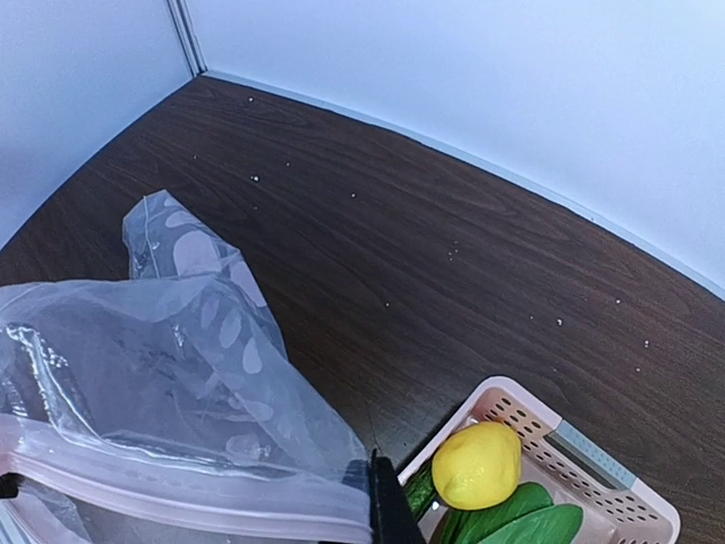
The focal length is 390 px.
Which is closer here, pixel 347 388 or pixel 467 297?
pixel 347 388

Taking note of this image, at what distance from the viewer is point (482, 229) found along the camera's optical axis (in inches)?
16.97

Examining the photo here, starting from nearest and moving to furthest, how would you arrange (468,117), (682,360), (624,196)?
(682,360) → (624,196) → (468,117)

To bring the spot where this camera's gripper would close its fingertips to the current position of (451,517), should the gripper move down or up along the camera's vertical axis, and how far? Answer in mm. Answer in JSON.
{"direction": "down", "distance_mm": 136}

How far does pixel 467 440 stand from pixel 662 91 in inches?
15.26

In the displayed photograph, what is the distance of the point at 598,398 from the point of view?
31.6cm

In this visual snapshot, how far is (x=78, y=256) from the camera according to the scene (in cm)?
43.6

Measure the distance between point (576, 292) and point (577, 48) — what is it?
0.876 ft

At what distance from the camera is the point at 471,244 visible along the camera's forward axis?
0.419 metres

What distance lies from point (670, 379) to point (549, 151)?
308 mm

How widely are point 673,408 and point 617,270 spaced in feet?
0.577

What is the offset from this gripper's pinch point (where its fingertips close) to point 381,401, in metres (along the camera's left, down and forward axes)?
(-0.010, 0.064, 0.239)

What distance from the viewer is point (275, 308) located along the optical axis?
385 mm

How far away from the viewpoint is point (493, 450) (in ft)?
0.781

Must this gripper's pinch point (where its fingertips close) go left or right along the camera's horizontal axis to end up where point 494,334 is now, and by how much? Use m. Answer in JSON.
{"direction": "right", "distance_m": 0.122}

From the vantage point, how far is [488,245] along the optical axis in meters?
0.418

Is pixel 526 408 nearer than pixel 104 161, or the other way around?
pixel 526 408

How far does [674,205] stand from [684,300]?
11.9 cm

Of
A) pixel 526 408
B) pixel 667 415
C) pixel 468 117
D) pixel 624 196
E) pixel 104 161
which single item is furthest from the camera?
pixel 104 161

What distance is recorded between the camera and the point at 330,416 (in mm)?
318

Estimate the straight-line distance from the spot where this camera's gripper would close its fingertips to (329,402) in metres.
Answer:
0.250

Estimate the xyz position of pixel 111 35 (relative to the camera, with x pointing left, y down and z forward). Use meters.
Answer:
(0.480, -0.437, 0.514)

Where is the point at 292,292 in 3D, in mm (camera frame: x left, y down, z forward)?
(78, 24, 394)

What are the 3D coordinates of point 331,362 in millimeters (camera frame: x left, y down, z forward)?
(34, 87, 353)

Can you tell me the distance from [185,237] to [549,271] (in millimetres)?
423

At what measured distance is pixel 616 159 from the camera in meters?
0.379

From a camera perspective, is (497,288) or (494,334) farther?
(497,288)
